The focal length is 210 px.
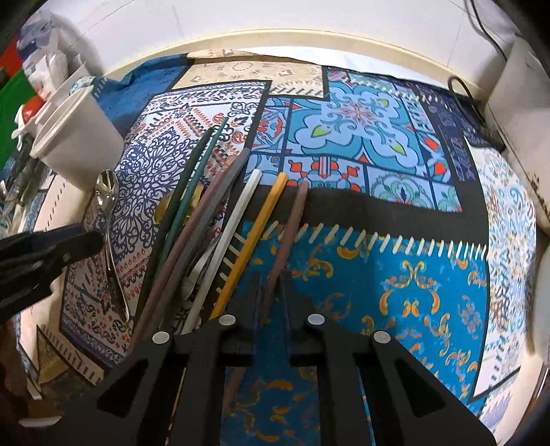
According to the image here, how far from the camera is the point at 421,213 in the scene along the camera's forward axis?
13.3 centimetres

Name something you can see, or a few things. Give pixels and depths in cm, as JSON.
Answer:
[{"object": "chopsticks", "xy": [206, 212], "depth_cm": 13.8}, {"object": "brown chopstick", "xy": [290, 226], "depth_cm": 13.6}]

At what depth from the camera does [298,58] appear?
0.222 meters

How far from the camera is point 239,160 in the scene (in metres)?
0.159

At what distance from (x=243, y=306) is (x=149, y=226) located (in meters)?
0.110

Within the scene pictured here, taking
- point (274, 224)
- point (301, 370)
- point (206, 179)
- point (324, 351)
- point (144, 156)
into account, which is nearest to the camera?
point (324, 351)

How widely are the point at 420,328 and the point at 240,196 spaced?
0.158 metres

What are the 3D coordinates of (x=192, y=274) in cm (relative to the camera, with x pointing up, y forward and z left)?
(-3.0, 12.6, 4.8)

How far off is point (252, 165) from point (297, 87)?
124mm

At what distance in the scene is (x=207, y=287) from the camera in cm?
12.7

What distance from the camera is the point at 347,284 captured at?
12.2cm

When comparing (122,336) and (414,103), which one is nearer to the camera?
(122,336)

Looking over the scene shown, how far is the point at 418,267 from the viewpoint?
119 mm

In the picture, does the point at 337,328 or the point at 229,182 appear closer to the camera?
the point at 337,328

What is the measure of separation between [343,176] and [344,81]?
0.154 meters

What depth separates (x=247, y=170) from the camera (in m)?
0.160

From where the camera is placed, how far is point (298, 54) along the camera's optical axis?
0.222m

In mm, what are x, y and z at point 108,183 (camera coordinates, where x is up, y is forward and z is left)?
(43, 161, 157)
